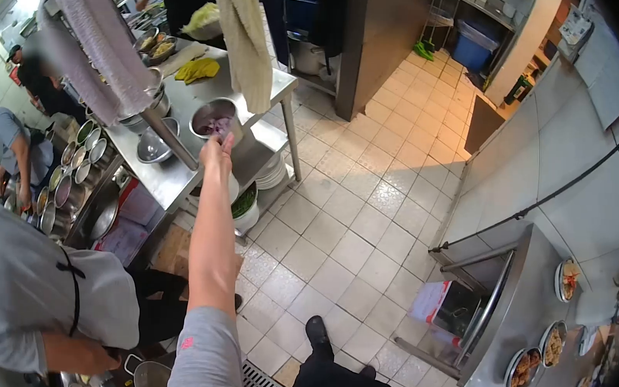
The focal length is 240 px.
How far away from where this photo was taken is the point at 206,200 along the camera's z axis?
1.397 feet

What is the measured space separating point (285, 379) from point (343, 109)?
1753mm

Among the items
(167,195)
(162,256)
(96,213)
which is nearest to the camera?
(167,195)

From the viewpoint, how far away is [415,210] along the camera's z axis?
4.587 feet

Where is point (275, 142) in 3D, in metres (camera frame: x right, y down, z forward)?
(-0.301, -0.463, 2.096)

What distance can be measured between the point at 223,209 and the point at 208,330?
23.7 cm

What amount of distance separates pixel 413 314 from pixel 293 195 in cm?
104.0

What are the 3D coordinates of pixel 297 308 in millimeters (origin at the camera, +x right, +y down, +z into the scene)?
(-60, 631, 1201)

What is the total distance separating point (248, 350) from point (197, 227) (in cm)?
111.0

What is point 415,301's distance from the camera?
3.983 ft

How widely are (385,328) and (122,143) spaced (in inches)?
61.71

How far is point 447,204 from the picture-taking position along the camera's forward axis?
1.392m

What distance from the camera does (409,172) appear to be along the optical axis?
4.996 feet

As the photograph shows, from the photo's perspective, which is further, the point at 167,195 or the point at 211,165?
the point at 167,195

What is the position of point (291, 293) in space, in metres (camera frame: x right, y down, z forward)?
(-0.097, 0.558, 1.249)

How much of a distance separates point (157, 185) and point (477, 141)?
2.077 meters

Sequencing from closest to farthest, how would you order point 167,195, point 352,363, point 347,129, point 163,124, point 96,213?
point 163,124 < point 167,195 < point 96,213 < point 352,363 < point 347,129

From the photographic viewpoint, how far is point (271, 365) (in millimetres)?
1067

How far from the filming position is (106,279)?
447 millimetres

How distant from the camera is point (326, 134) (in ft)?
5.358

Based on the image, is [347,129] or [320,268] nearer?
[320,268]

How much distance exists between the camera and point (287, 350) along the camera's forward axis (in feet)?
3.629

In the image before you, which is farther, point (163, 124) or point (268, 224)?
point (268, 224)
